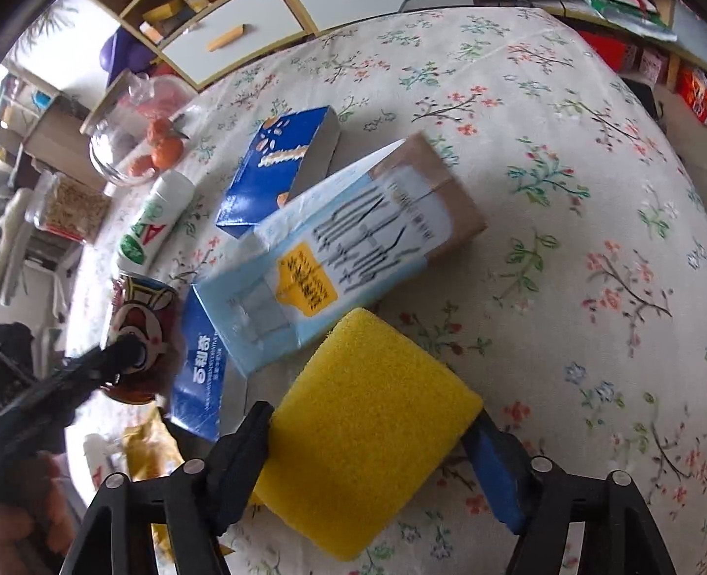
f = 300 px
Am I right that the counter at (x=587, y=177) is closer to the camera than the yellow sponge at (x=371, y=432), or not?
No
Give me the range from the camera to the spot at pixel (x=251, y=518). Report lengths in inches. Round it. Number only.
5
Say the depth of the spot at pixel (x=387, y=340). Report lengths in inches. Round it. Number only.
4
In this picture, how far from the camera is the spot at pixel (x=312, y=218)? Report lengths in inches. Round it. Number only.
4
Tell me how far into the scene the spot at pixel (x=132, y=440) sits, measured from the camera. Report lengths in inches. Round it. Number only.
6
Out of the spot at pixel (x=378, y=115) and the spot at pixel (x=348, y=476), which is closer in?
spot at pixel (x=348, y=476)
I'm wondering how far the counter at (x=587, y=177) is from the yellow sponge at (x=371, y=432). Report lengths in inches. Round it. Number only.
7
